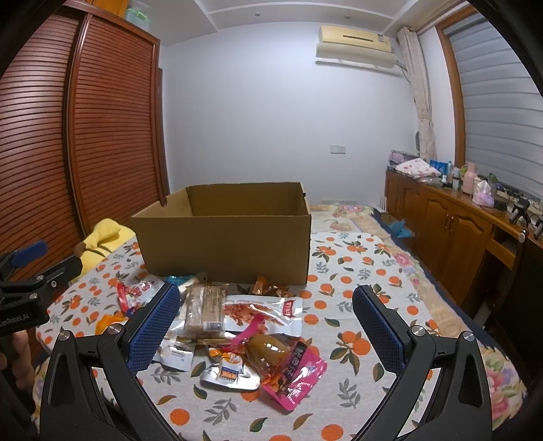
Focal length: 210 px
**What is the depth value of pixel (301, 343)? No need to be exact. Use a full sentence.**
Along the camera's viewing axis, pixel (301, 343) is 20 cm out.

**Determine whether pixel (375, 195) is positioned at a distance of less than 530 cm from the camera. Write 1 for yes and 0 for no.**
1

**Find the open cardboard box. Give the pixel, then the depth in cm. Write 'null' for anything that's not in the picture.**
(224, 248), 31 cm

